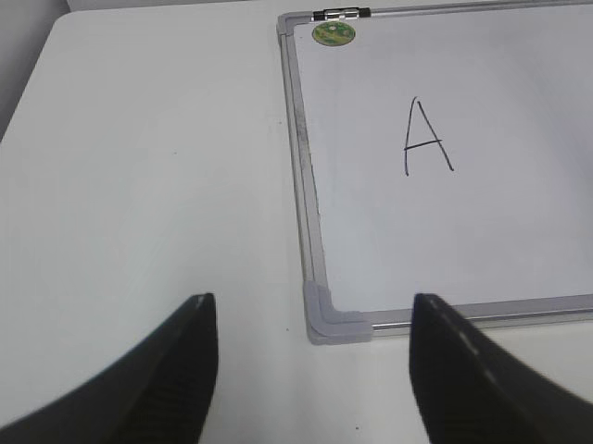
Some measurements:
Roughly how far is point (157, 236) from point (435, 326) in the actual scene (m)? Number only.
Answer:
0.358
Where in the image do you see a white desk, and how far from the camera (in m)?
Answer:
(140, 185), 0.459 metres
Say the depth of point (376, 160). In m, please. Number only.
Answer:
0.460
